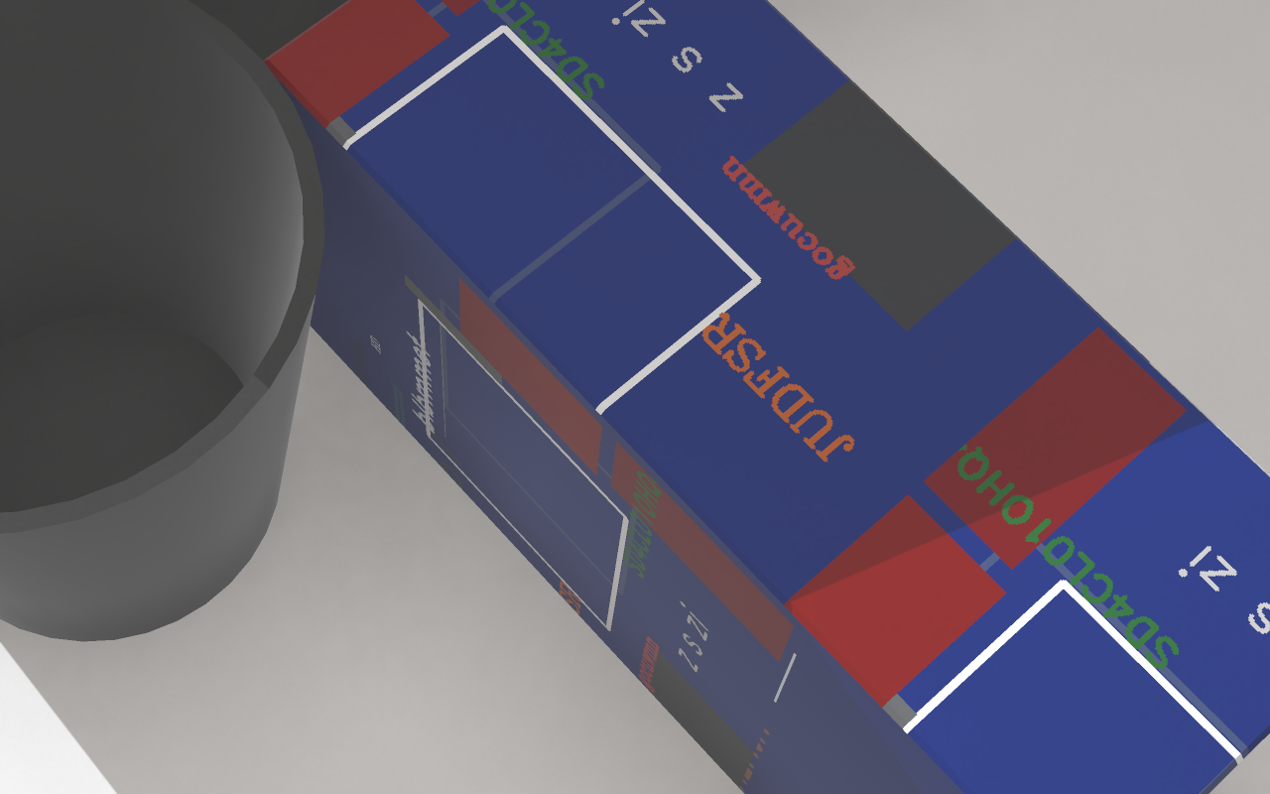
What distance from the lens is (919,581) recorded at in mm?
310

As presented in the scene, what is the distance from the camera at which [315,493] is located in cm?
40.8

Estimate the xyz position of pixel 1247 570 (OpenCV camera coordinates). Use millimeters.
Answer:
(84, 24, 314)

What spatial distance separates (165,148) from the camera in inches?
14.50

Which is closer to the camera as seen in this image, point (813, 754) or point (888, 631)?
point (888, 631)

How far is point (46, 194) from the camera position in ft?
1.26

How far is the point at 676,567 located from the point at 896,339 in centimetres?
4.7

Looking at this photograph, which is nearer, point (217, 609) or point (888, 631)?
point (888, 631)

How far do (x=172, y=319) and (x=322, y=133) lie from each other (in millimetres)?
89

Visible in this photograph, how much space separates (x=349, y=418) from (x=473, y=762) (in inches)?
2.67

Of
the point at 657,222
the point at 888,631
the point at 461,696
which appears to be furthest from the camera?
the point at 461,696

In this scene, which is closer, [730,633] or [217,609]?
[730,633]

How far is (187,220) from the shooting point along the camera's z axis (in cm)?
38.3

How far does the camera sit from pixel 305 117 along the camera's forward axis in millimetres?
338

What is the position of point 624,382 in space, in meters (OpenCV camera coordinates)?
(-0.001, -0.002, 0.319)

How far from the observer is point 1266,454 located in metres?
0.42

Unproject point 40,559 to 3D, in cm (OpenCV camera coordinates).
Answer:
(-8.4, 2.3, 32.3)

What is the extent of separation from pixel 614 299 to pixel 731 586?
0.144 feet

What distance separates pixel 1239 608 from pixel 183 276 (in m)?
0.19

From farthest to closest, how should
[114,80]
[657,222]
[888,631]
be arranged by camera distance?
[114,80]
[657,222]
[888,631]

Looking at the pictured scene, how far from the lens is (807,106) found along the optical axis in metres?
0.34

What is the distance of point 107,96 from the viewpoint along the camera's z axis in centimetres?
36.2

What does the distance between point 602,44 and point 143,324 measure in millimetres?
119
